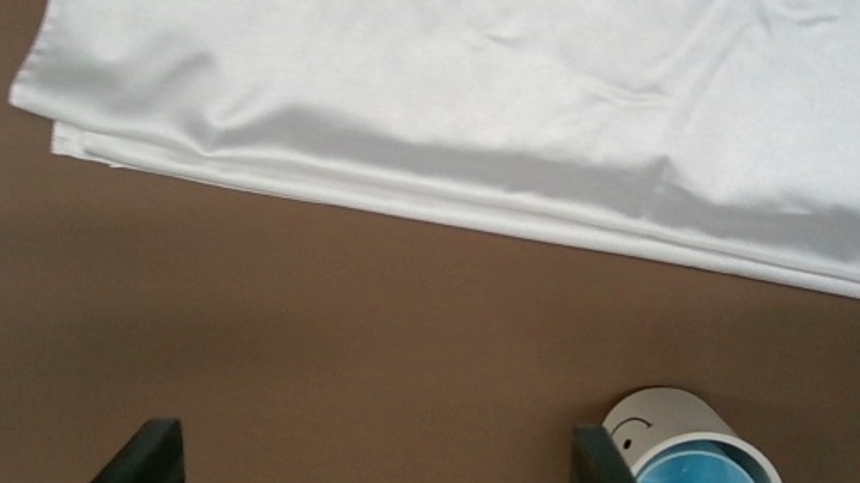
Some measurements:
[INFO] the white cloth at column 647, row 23 vert. offset from the gripper's centerline, wrist cam: 6.2in up
[INFO] the blue cup horizontal side vs hand: right
[INFO] the blue cup along-axis offset from fingertips: 7.9in
